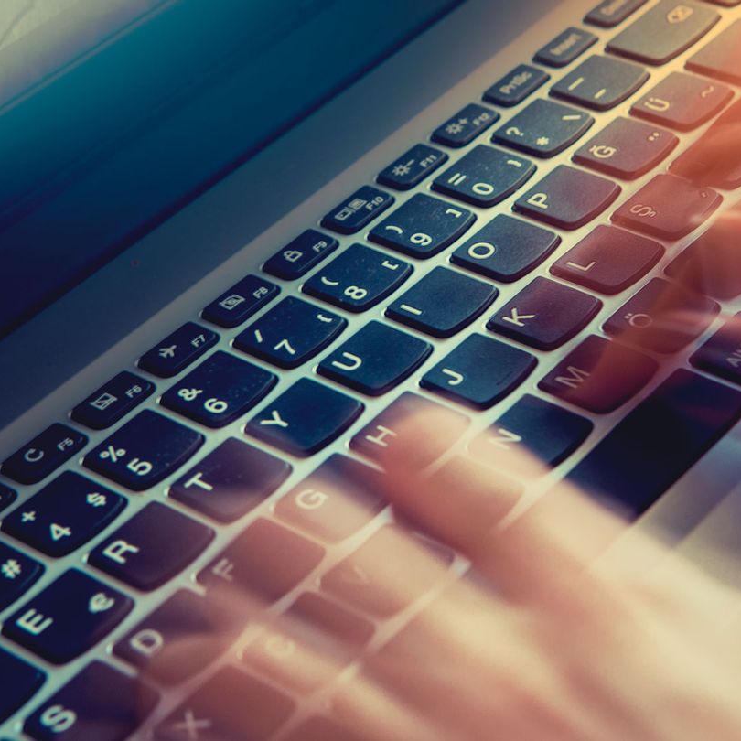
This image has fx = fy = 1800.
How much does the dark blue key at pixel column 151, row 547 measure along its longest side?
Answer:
1.7 cm end to end.
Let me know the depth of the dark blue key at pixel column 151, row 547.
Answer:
25.6 cm from the camera.
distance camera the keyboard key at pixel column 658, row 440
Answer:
The keyboard key at pixel column 658, row 440 sits about 26.3 cm away.
